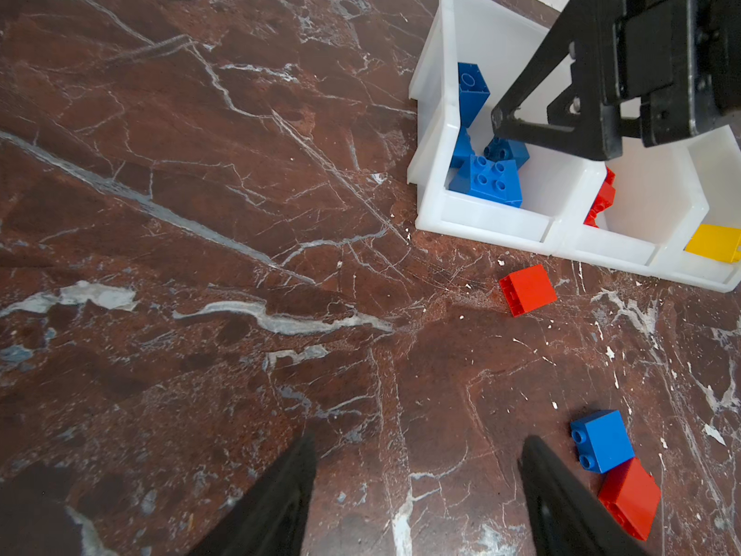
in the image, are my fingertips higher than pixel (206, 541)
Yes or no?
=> Yes.
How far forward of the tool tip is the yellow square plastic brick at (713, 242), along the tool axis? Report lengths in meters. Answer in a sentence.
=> Looking down the gripper's axis, the fingertips are behind the yellow square plastic brick at (713, 242) by 0.232 meters.
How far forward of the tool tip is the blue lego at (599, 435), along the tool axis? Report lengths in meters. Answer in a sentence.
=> Looking down the gripper's axis, the fingertips are behind the blue lego at (599, 435) by 0.094 meters.
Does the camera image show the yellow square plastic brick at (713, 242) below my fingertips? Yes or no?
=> No.
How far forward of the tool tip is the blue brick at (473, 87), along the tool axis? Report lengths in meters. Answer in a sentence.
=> Looking down the gripper's axis, the fingertips are behind the blue brick at (473, 87) by 0.255 meters.
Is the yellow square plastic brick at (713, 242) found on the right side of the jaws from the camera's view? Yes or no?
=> yes
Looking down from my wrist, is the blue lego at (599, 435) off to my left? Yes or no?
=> no
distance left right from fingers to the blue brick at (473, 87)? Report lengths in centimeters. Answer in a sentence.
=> The off-center distance of the blue brick at (473, 87) from the gripper centerline is 5.3 centimeters to the right.
